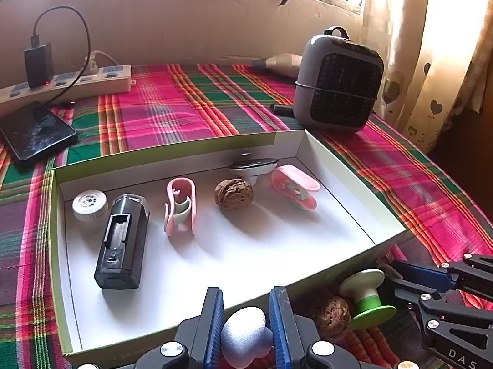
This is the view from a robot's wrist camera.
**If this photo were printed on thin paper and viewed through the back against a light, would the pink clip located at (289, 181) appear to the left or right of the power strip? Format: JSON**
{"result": "left"}

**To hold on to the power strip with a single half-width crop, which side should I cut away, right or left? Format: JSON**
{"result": "right"}

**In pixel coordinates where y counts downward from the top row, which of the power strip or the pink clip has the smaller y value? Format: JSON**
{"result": "the power strip"}

